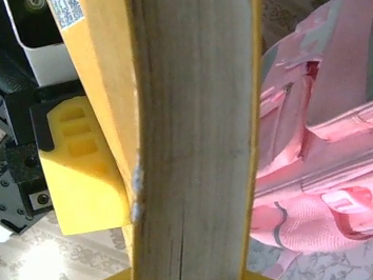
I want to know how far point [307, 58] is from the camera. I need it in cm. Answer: Looks like 48.0 centimeters.
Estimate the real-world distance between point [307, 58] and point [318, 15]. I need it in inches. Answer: About 3.3 inches, straight-line.
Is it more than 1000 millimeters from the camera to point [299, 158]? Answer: no
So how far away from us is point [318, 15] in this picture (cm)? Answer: Somewhere near 52.6 centimeters.
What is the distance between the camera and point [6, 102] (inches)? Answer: About 7.1 inches.
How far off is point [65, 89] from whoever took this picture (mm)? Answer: I'd estimate 185 millimeters.
